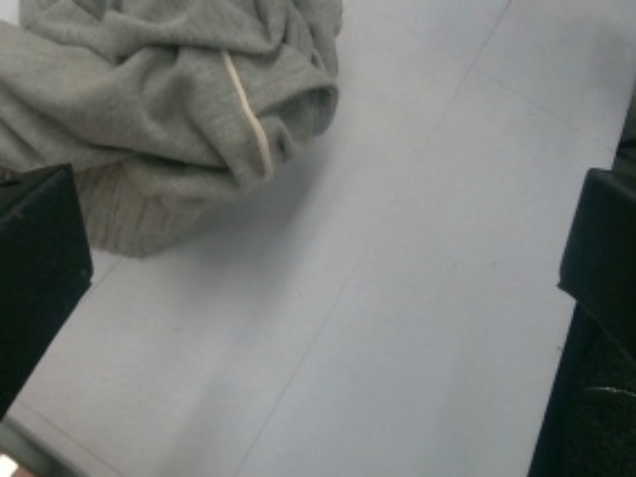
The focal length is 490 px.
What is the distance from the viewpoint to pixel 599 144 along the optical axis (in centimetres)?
32.3

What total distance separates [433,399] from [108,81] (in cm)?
18.5

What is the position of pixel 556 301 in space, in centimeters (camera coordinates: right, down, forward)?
(12.4, 3.3, 25.9)

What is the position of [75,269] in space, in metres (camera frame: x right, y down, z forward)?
(-0.043, 0.006, 0.083)

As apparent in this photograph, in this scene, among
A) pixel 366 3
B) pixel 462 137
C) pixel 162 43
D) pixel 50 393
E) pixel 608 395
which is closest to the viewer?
pixel 162 43

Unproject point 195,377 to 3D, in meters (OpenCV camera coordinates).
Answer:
(-0.051, 0.057, 0.199)

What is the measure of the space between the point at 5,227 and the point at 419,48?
1.007 ft

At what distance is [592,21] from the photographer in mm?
384

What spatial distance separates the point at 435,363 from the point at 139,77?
0.174 meters

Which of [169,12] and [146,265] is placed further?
[146,265]

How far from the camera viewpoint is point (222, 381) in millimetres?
201

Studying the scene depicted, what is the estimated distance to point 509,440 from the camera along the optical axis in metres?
0.220

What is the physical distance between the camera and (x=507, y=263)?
26.3 centimetres

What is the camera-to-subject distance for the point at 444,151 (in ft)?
0.943

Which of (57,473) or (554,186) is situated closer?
(57,473)

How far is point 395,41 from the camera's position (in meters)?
0.320

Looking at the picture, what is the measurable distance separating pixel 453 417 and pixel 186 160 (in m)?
0.158

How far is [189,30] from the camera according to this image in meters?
0.154

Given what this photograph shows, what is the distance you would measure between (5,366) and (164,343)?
14.0 cm

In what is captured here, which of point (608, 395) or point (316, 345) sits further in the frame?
point (608, 395)

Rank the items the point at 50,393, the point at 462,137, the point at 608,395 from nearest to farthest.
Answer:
1. the point at 50,393
2. the point at 608,395
3. the point at 462,137

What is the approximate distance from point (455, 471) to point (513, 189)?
159mm

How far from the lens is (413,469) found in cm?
20.5
